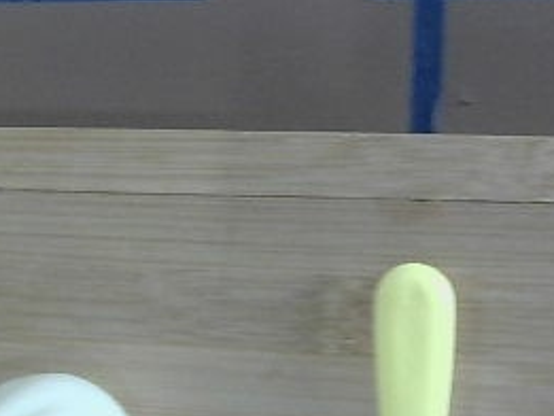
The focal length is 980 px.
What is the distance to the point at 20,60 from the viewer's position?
1.139 feet

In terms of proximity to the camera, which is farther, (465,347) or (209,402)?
(209,402)

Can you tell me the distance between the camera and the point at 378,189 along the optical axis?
0.285m

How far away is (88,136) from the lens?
1.048ft

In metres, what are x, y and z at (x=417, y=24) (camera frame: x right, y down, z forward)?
(0.043, -0.057, 0.298)

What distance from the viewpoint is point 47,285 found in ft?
1.060

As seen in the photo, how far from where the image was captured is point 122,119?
0.333 meters

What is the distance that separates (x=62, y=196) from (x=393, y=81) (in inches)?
4.32

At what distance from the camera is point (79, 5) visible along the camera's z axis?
340 mm

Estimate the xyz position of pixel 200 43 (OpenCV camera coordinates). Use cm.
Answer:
(-2.4, -5.3, 32.4)

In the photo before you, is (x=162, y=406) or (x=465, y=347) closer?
(x=465, y=347)

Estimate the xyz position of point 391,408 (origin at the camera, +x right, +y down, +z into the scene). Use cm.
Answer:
(3.2, 5.6, 27.4)

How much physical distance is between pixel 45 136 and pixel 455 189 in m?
0.133

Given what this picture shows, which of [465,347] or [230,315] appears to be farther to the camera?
[230,315]

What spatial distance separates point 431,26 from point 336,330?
0.096 meters

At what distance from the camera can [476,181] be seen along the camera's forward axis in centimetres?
27.5

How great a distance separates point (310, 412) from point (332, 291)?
0.117 feet

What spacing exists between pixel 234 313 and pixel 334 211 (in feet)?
0.142

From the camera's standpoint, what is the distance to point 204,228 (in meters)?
0.304

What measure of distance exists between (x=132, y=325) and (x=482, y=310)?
0.109 m

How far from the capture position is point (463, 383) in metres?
0.274
